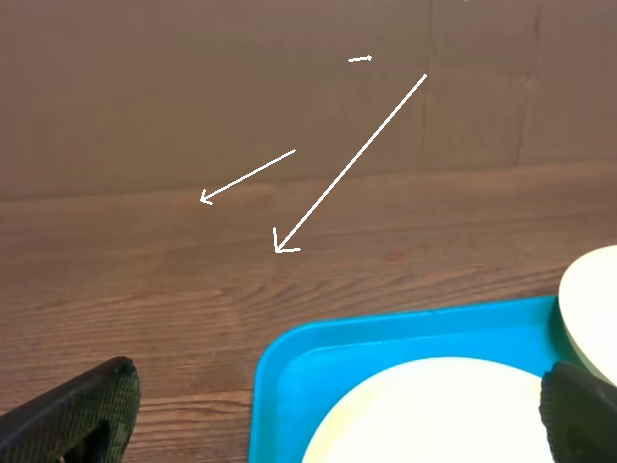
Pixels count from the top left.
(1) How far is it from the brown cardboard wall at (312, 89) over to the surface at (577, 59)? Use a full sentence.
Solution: The estimated distance from the surface at (577, 59) to the brown cardboard wall at (312, 89) is 0.369 m.
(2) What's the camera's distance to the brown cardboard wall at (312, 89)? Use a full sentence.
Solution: The brown cardboard wall at (312, 89) has a depth from the camera of 0.575 m.
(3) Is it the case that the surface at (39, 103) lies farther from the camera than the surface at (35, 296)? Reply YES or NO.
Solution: YES
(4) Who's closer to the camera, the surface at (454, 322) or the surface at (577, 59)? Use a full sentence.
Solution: Of the surface at (454, 322) and the surface at (577, 59), the camera is closer to the surface at (454, 322).
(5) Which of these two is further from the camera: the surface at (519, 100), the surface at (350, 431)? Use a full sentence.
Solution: Looking at the surface at (519, 100) and the surface at (350, 431), the one further back is the surface at (519, 100).
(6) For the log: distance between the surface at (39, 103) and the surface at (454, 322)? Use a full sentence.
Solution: The actual distance between the surface at (39, 103) and the surface at (454, 322) is close to 0.603 m.
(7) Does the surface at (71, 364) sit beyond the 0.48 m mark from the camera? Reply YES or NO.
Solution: NO
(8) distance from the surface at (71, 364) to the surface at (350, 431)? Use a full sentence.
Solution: Between the surface at (71, 364) and the surface at (350, 431), the distance is 0.232 m.
